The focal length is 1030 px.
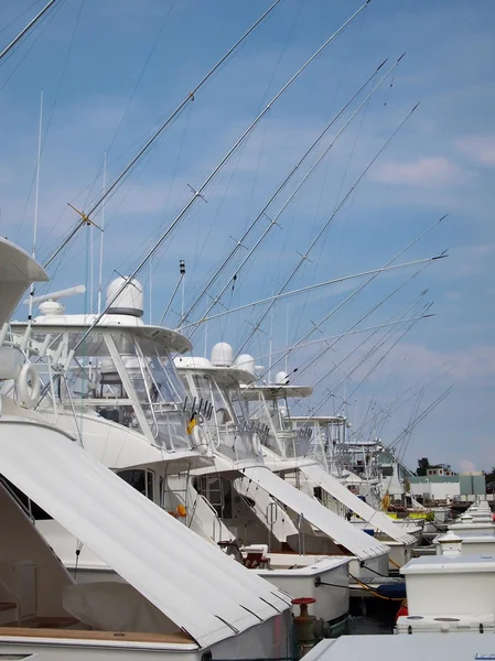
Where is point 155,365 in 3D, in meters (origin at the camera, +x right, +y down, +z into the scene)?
(-1.90, 0.72, 21.27)

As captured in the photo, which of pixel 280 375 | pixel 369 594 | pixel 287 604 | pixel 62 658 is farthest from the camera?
pixel 280 375

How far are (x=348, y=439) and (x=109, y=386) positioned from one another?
35056mm

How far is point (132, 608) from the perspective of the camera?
39.0ft

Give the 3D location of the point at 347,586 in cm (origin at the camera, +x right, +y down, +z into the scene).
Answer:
(215, 550, 2200)

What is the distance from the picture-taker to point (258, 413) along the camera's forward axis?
35.1 metres

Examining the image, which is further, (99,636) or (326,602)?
(326,602)

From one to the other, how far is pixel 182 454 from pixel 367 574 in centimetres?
831

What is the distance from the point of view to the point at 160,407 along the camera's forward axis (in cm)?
2050

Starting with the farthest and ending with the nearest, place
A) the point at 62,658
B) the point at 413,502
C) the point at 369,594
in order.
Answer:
the point at 413,502
the point at 369,594
the point at 62,658

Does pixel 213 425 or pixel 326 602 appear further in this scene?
pixel 213 425

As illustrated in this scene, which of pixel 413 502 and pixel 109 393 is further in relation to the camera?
pixel 413 502

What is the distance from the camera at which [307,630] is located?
18406mm

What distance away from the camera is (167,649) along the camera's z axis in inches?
379

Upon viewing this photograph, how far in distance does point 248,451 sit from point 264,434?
20.8 feet

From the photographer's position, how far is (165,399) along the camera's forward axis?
2091cm

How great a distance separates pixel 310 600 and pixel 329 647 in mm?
10005

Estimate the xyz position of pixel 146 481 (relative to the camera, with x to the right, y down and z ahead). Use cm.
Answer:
(-202, 302, 2045)

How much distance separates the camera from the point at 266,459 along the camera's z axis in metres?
31.5

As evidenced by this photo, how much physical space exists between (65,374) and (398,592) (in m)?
11.0

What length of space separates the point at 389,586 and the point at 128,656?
15.4 metres

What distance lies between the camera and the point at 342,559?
22.2m

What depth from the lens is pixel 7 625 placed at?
1288cm
